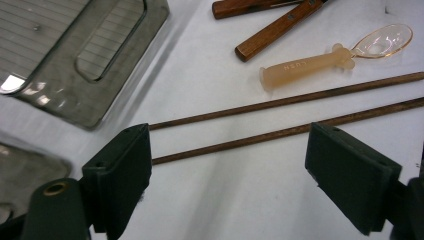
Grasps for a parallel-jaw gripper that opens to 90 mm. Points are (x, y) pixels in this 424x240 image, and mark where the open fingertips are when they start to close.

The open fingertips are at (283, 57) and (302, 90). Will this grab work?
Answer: Yes

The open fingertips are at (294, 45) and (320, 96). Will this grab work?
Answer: Yes

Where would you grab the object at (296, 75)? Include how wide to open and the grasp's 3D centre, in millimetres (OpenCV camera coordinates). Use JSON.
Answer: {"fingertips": [[299, 53], [317, 84]], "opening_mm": 35, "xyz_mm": [85, -46, 191]}

